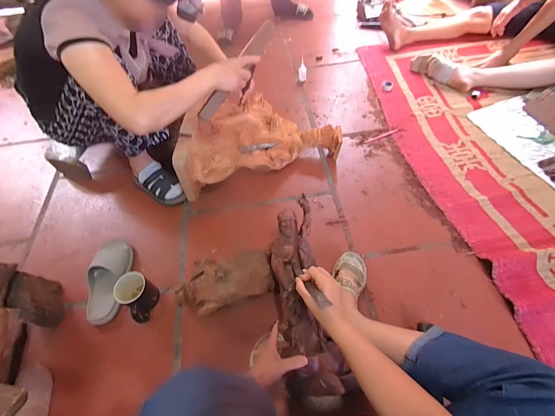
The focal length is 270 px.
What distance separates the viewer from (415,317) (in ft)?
2.314

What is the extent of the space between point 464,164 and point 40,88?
1.372m

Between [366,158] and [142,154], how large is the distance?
79.3 centimetres

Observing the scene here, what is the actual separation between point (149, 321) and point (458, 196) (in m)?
1.008

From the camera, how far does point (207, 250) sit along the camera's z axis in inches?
33.54

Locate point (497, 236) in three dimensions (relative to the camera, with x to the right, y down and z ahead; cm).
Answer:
(65.3, 8.4, 81.5)

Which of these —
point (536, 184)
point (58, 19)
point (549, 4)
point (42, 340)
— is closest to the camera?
point (58, 19)

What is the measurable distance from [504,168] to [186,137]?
3.477 feet

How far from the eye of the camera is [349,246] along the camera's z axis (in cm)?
82.9

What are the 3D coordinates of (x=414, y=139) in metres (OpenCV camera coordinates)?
(0.520, -0.261, 1.042)

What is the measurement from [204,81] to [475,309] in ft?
2.944

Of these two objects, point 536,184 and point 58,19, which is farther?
point 536,184

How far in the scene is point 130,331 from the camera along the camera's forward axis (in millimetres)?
728

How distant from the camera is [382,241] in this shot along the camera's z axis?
2.762 ft

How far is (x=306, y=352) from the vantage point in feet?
1.889

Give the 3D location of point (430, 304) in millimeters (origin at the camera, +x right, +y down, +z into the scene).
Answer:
(403, 256, 724)

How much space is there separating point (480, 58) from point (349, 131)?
2.600ft

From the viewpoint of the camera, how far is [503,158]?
0.966 metres

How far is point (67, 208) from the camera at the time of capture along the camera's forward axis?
98.0 centimetres

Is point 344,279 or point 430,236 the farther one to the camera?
point 430,236

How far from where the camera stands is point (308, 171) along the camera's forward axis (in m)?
1.005

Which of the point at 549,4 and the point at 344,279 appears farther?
the point at 549,4

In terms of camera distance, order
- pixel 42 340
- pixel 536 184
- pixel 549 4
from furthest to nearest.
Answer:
pixel 549 4, pixel 536 184, pixel 42 340
